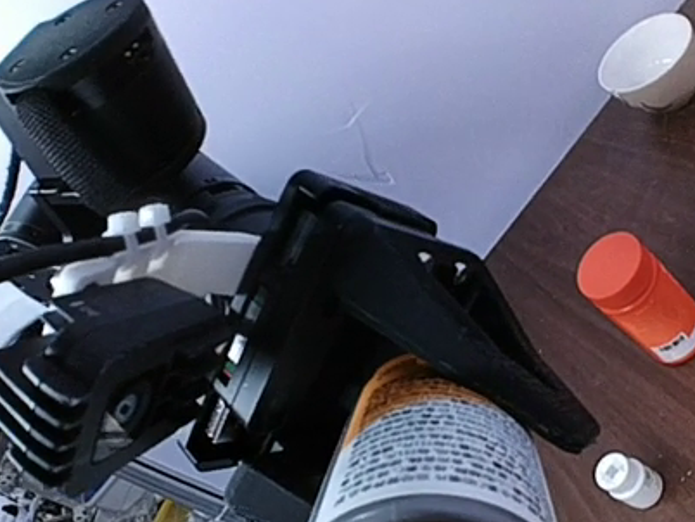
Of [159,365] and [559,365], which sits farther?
[559,365]

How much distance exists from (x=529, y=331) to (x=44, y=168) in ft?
1.515

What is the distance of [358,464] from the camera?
104 mm

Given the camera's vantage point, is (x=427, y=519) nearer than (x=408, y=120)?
Yes

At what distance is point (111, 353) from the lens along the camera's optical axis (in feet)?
0.321

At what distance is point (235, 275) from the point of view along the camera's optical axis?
16.7cm

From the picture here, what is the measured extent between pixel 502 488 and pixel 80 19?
0.631 ft

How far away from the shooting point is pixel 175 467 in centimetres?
75.7

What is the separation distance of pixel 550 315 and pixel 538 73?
1.044 ft

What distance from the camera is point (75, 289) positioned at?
112 millimetres

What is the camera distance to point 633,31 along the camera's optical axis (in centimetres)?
55.7

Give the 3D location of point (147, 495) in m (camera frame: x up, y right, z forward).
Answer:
(-0.409, -0.367, 0.956)

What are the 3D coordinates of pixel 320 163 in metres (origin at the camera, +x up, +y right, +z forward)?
(0.111, -0.031, 0.664)

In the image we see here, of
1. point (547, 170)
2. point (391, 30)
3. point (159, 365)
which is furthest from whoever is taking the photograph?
point (547, 170)

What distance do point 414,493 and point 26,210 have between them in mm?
226

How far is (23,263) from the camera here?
10.3cm

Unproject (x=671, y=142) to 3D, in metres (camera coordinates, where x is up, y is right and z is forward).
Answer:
(0.123, 0.316, 0.510)

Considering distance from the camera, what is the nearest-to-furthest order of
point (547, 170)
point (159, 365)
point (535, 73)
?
point (159, 365) → point (535, 73) → point (547, 170)

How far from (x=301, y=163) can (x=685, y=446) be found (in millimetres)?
488

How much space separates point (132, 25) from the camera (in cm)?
16.6

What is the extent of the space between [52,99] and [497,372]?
0.492 feet

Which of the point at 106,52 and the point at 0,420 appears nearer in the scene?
the point at 0,420

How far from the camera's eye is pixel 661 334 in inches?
14.27
